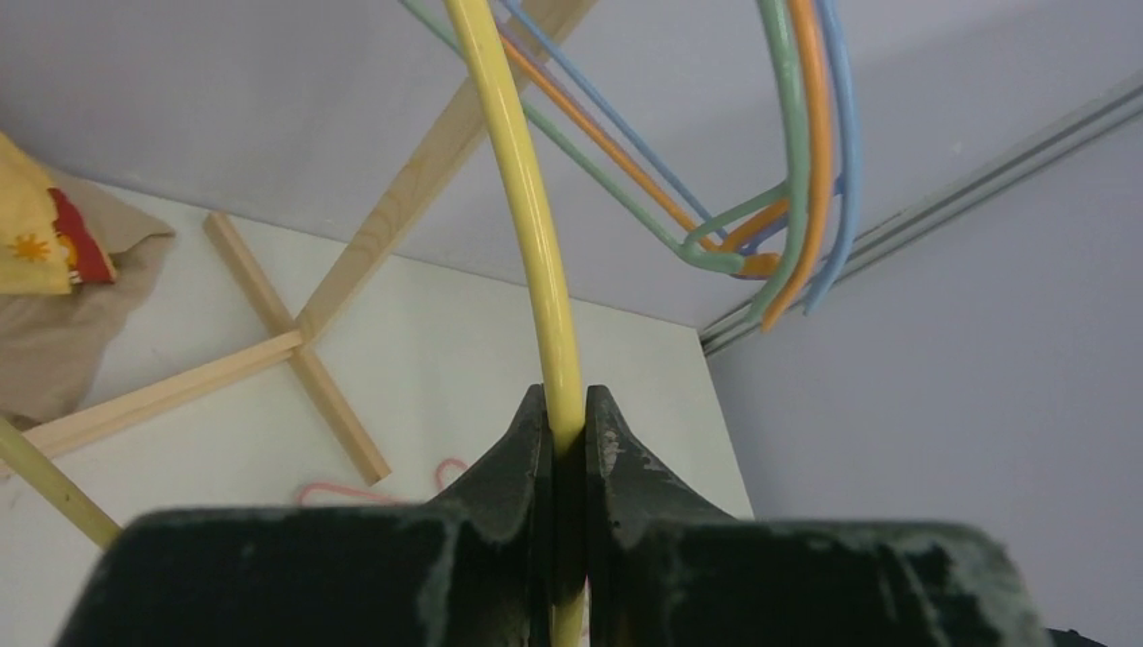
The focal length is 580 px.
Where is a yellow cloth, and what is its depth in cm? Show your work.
Position in the image: (34, 256)
Opposite edges: (35, 163), (35, 293)
Span in the image = 293 - 163 = 130 px
Real span ~ 8.2 cm
Depth = focal length * real span / span in the image = 580 * 8.2 / 130 = 36.6 cm
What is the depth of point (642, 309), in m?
0.85
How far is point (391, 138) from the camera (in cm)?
49.2
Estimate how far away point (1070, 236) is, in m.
0.64
